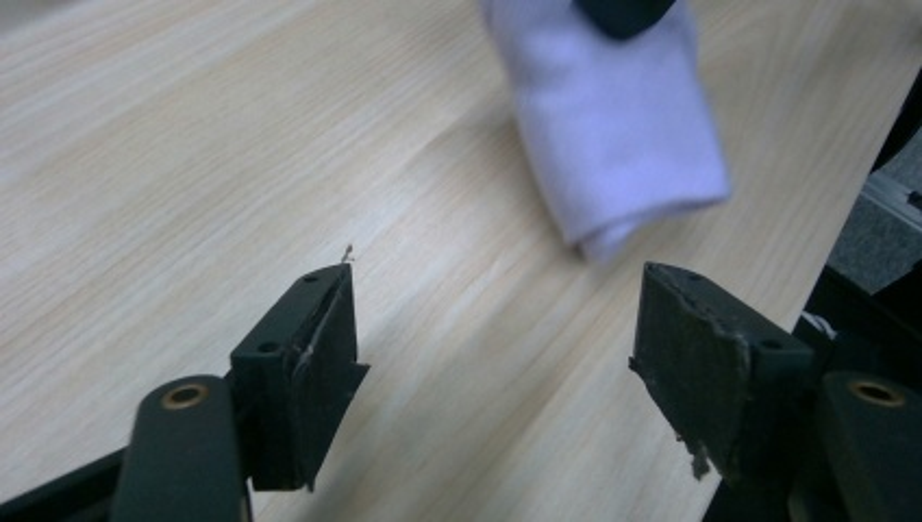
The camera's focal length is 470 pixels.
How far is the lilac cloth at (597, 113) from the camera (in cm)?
13.0
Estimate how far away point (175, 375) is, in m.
0.109
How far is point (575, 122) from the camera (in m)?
0.123
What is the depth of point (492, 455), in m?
0.113
